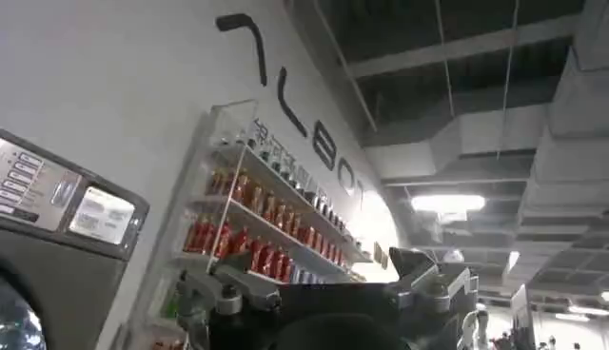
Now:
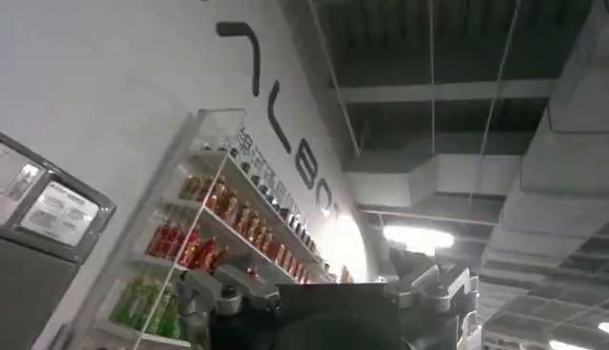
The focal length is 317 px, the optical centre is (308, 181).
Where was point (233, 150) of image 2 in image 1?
[251, 141]
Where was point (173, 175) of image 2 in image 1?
[197, 174]
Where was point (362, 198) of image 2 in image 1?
[384, 172]
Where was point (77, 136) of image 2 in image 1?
[103, 149]
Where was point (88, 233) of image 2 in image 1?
[128, 231]
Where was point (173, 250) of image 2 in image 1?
[208, 244]
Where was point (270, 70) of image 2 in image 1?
[275, 57]
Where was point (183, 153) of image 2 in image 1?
[203, 151]
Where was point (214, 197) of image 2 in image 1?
[239, 189]
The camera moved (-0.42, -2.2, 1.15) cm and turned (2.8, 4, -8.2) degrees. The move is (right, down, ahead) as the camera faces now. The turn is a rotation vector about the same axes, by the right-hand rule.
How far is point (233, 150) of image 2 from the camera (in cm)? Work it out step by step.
In image 1: (251, 141)
Lens distortion: small
With the camera's turn undone = (251, 141) rotated by (-2.8, -4, 8.2) degrees = (234, 147)
Parallax in y = 147 − 150 = -3 px, too small to triangulate
Depth ≈ 177.9 cm
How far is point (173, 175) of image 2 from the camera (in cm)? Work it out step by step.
In image 1: (197, 174)
Lens distortion: small
With the camera's turn undone = (197, 174) rotated by (-2.8, -4, 8.2) degrees = (173, 172)
Parallax in y = 172 − 175 = -3 px, too small to triangulate
Depth ≈ 172.0 cm
